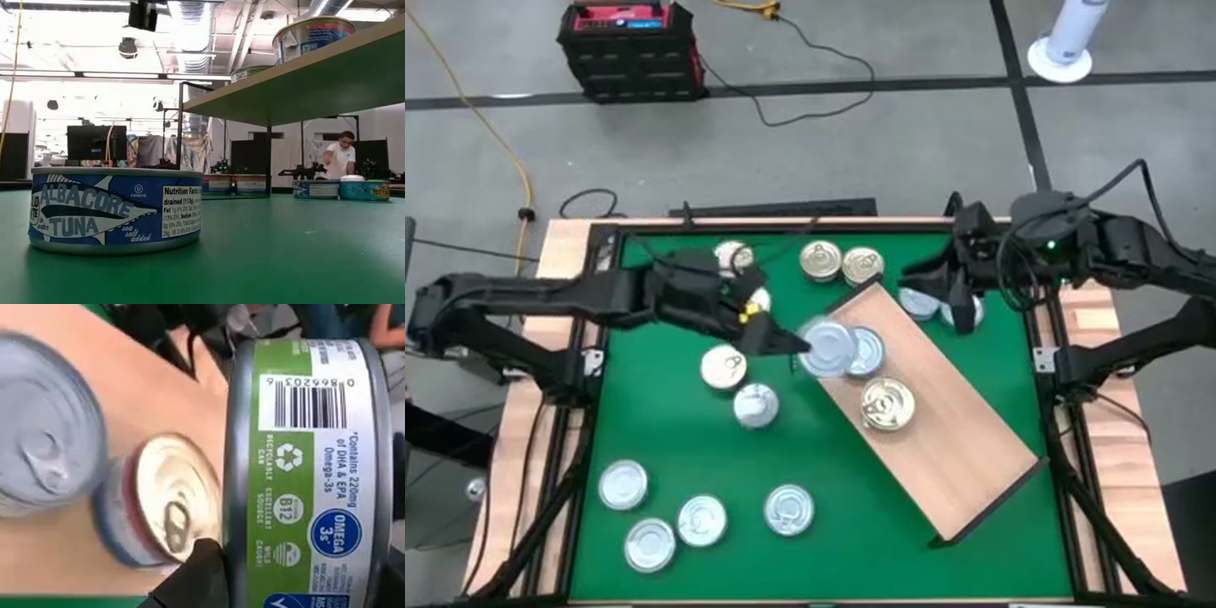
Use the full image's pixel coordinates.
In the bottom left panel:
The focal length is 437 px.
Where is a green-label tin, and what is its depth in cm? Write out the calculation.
Location: (311, 483)
Opposite edges: (224, 489), (390, 493)
Span in pixels = √((390 − 224)² + (493 − 489)²) = 166 px
Physical span ≈ 3.3 cm
Distance from the camera = focal length × physical span / span in pixels = 437 × 3.3 / 166 = 8.7 cm
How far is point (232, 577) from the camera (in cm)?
9.2
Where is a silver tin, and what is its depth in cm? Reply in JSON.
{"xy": [8, 422], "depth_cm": 19.5}
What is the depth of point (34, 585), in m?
0.218
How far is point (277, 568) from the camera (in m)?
0.090
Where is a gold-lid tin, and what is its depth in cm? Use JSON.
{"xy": [162, 497], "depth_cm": 26.6}
